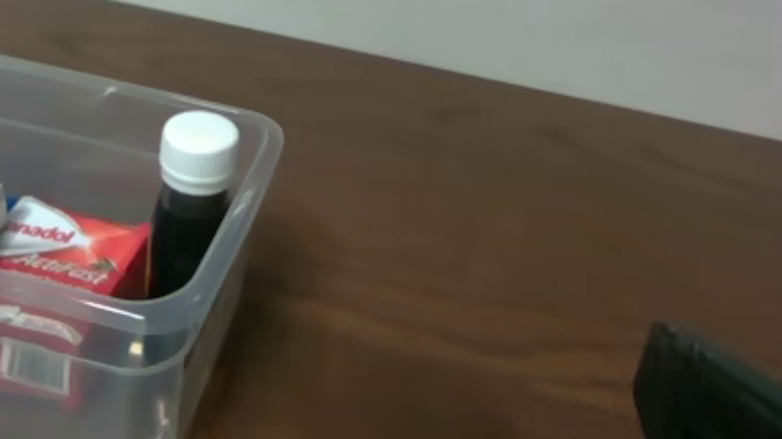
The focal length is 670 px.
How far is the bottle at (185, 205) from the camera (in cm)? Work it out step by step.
True size ~ 2.7 cm
Opposite edges: (158, 202), (227, 210)
Size in pixels = sqrt((227 - 158)**2 + (210 - 202)**2) = 69 px
Distance from the camera = focal length * true size / size in pixels = 670 * 2.7 / 69 = 26.2 cm
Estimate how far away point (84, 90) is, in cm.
31.9
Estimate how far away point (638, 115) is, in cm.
59.2
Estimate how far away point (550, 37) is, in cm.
58.8
